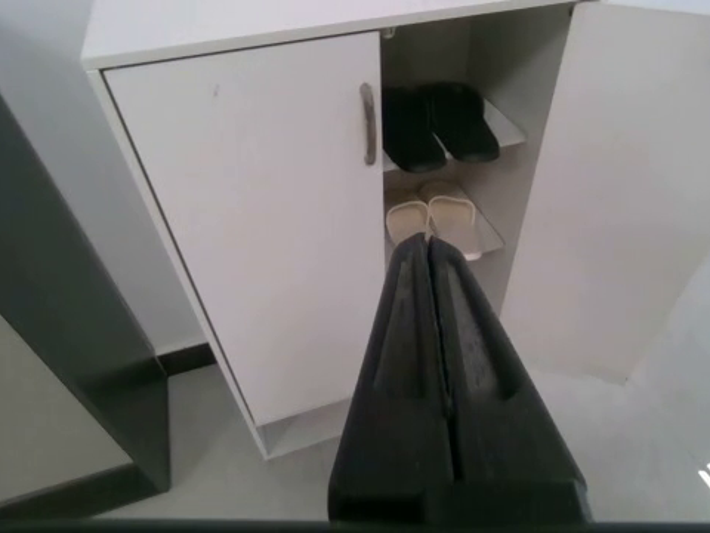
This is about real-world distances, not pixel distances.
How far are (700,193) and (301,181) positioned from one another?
17.84 inches

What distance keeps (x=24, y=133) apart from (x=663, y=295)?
2.934 ft

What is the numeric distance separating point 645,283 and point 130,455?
0.80m

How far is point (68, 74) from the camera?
0.63 metres

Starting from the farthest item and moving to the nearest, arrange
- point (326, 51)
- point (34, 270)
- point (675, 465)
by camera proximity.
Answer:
point (675, 465) > point (34, 270) > point (326, 51)

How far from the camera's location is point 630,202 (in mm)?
573

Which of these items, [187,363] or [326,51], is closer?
[326,51]

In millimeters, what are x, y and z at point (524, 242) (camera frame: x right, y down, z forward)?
(246, -35, 685)

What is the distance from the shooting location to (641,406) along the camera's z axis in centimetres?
93.8

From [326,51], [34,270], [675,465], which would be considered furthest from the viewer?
[675,465]

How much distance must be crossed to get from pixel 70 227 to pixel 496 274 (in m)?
0.65

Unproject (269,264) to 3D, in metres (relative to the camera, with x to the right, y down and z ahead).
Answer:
(-0.097, -0.002, 0.565)

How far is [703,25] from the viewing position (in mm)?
421

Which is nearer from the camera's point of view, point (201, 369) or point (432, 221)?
point (432, 221)

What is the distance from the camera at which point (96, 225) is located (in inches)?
30.84

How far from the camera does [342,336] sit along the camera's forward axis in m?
0.70

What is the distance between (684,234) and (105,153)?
0.79m

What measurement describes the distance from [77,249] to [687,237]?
83.9 centimetres

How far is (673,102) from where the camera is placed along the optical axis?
0.47 m

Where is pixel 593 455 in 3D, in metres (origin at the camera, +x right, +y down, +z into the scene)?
(0.454, 0.358, 0.878)

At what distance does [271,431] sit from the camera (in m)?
0.91

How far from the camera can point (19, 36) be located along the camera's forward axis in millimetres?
590

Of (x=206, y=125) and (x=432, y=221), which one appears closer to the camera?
(x=206, y=125)
